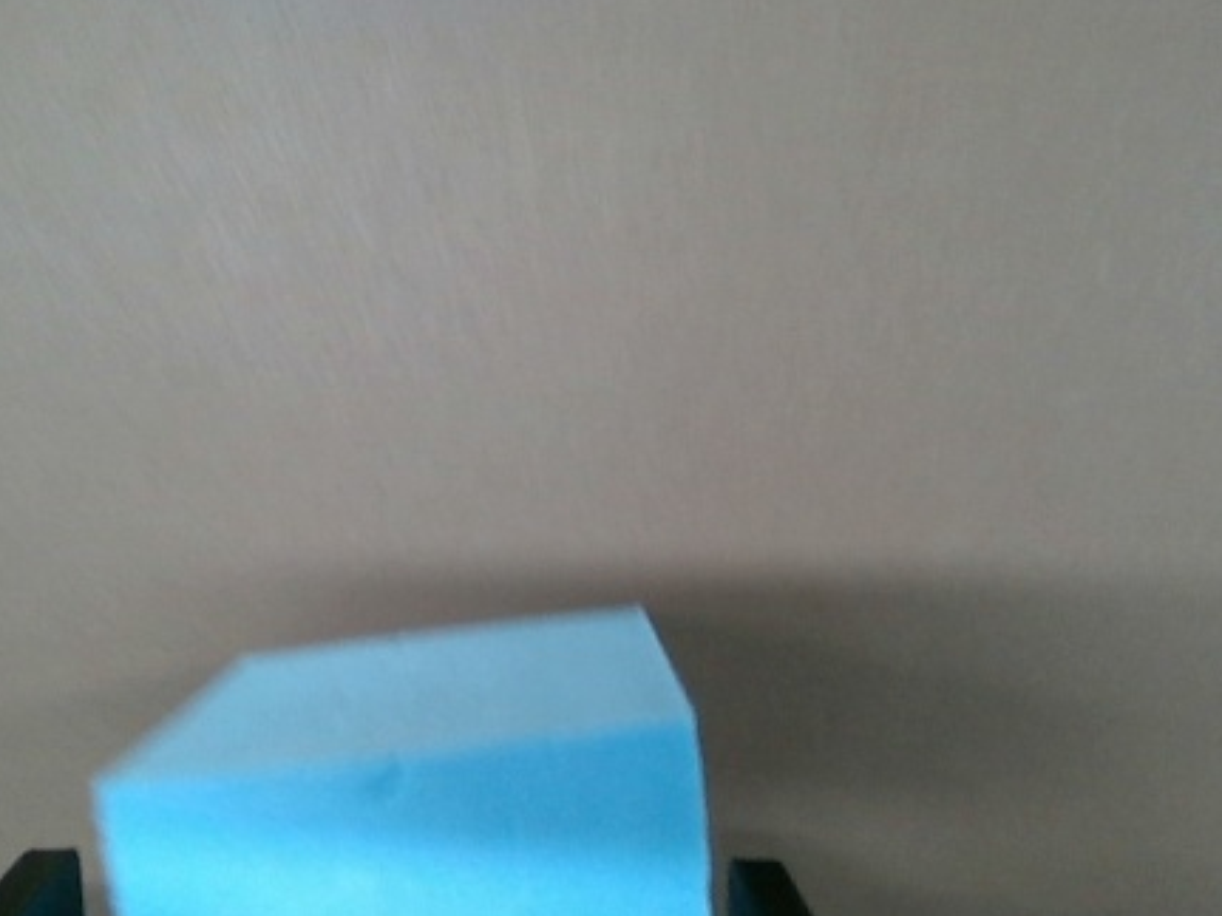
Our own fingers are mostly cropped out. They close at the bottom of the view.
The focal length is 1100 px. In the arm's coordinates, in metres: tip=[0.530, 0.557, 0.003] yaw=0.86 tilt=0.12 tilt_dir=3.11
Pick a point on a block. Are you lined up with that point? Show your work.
Block: at (412, 860)
Spot straight below the gripper: (414, 880)
Offset right in the image ≈ 0.008 m
Offset up in the image ≈ 0.024 m
Image right, in the arm's axes = (cos(yaw), sin(yaw)) = (cos(0.86), sin(0.86)) = (0.652, 0.758)
Image up, in the arm's axes = (-sin(yaw), cos(yaw)) = (-0.758, 0.652)
Move = offset right × image right + offset up × image up = 0.008 × (0.652, 0.758) + 0.024 × (-0.758, 0.652) = (-0.013, 0.022) m
Goal = tip + move = (0.530, 0.557) + (-0.013, 0.022) = (0.517, 0.579) m
Length of the move = √((-0.013)² + 0.022²) = 0.026 m
Lined up (within 0.02 m)? 0.026 ≥ 0.02, so no
